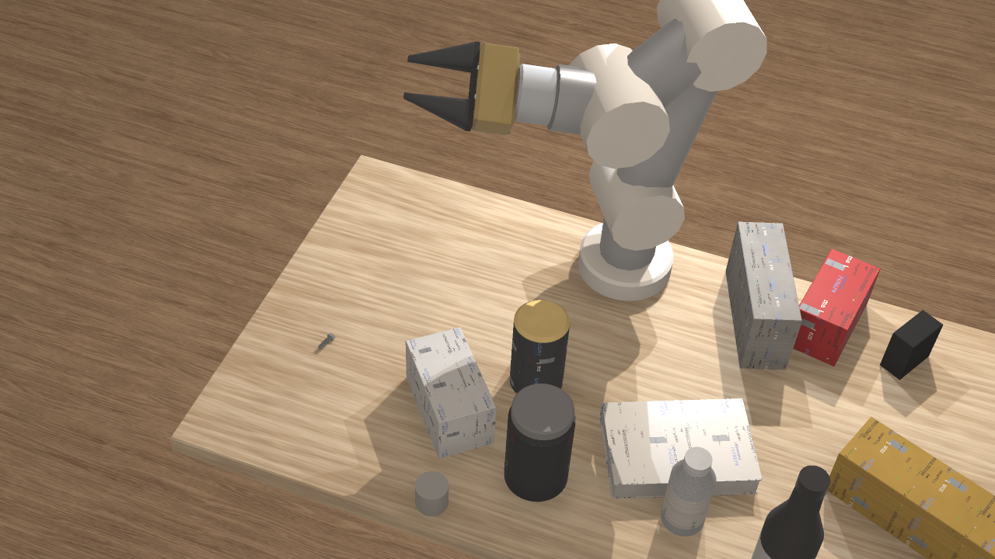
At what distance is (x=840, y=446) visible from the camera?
1.519 metres

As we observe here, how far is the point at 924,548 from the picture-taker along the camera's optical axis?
4.630 feet

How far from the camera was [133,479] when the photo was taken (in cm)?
222.4

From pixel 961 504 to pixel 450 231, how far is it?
0.745 meters

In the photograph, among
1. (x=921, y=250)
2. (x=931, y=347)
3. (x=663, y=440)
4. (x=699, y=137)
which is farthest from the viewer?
(x=699, y=137)

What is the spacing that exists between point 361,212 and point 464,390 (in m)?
0.400

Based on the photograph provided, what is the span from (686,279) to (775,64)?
156.0 cm

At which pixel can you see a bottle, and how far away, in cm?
[689, 493], 136.6 cm

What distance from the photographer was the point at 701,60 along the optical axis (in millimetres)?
1394

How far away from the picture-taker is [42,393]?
7.688 ft

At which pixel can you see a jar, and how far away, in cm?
(539, 442), 136.3 cm

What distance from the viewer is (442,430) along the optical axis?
1.446 metres

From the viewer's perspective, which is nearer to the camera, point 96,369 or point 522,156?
point 96,369

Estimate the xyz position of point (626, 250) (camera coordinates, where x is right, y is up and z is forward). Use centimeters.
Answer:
(16.7, 3.8, 162.9)

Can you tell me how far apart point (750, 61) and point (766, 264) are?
29.1cm

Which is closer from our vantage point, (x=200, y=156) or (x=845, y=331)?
(x=845, y=331)

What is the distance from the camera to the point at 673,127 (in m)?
1.484

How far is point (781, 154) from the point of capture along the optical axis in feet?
9.421

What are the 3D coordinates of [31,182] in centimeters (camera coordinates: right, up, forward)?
(-100.5, 20.9, 272.0)
